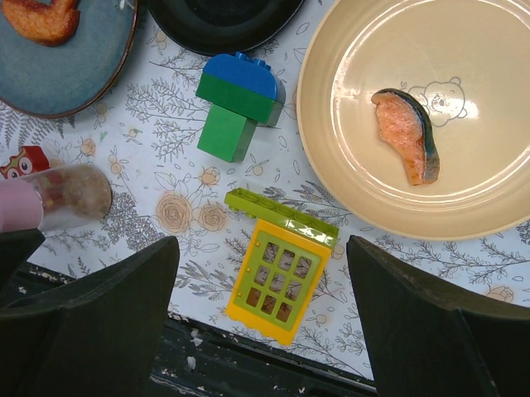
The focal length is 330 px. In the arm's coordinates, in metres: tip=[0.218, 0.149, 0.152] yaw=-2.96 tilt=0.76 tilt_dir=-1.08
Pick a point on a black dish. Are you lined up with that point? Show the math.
Black dish: pixel (210, 28)
Going straight down, the gripper lands at: (310, 199)
Gap right in the image ~ -0.082 m
Gap up in the image ~ 0.142 m
Image right, in the arm's axes = (cos(yaw), sin(yaw)) = (cos(-2.96), sin(-2.96)) = (-0.984, -0.181)
Image up, in the arm's axes = (-sin(yaw), cos(yaw)) = (0.181, -0.984)
Move = gap right * image right + gap up * image up = -0.082 * (-0.984, -0.181) + 0.142 * (0.181, -0.984) = (0.106, -0.125) m
Target = tip + move = (0.218, 0.149) + (0.106, -0.125) = (0.324, 0.024) m
Distance to move = sqrt(0.106**2 + (-0.125)**2) = 0.164 m
Lined up (within 0.02 m)? 0.164 >= 0.02, so no
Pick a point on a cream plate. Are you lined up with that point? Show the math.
Cream plate: pixel (457, 54)
Going straight down, the gripper lands at: (310, 199)
Gap right in the image ~ 0.106 m
Gap up in the image ~ 0.111 m
Image right, in the arm's axes = (cos(yaw), sin(yaw)) = (cos(-2.96), sin(-2.96)) = (-0.984, -0.181)
Image up, in the arm's axes = (-sin(yaw), cos(yaw)) = (0.181, -0.984)
Move = gap right * image right + gap up * image up = 0.106 * (-0.984, -0.181) + 0.111 * (0.181, -0.984) = (-0.084, -0.128) m
Target = tip + move = (0.218, 0.149) + (-0.084, -0.128) = (0.134, 0.021) m
Distance to move = sqrt((-0.084)**2 + (-0.128)**2) = 0.153 m
Lined up (within 0.02 m)? 0.153 >= 0.02, so no
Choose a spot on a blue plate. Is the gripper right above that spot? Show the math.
Blue plate: pixel (46, 82)
Going straight down, the gripper lands at: (310, 199)
Gap right in the image ~ -0.258 m
Gap up in the image ~ 0.110 m
Image right, in the arm's axes = (cos(yaw), sin(yaw)) = (cos(-2.96), sin(-2.96)) = (-0.984, -0.181)
Image up, in the arm's axes = (-sin(yaw), cos(yaw)) = (0.181, -0.984)
Move = gap right * image right + gap up * image up = -0.258 * (-0.984, -0.181) + 0.110 * (0.181, -0.984) = (0.274, -0.062) m
Target = tip + move = (0.218, 0.149) + (0.274, -0.062) = (0.492, 0.087) m
Distance to move = sqrt(0.274**2 + (-0.062)**2) = 0.281 m
Lined up (within 0.02 m)? 0.281 >= 0.02, so no
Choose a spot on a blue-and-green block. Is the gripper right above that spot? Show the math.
Blue-and-green block: pixel (227, 134)
Going straight down, the gripper lands at: (310, 199)
Gap right in the image ~ -0.061 m
Gap up in the image ~ 0.055 m
Image right, in the arm's axes = (cos(yaw), sin(yaw)) = (cos(-2.96), sin(-2.96)) = (-0.984, -0.181)
Image up, in the arm's axes = (-sin(yaw), cos(yaw)) = (0.181, -0.984)
Move = gap right * image right + gap up * image up = -0.061 * (-0.984, -0.181) + 0.055 * (0.181, -0.984) = (0.070, -0.043) m
Target = tip + move = (0.218, 0.149) + (0.070, -0.043) = (0.288, 0.106) m
Distance to move = sqrt(0.070**2 + (-0.043)**2) = 0.082 m
Lined up (within 0.02 m)? 0.082 >= 0.02, so no
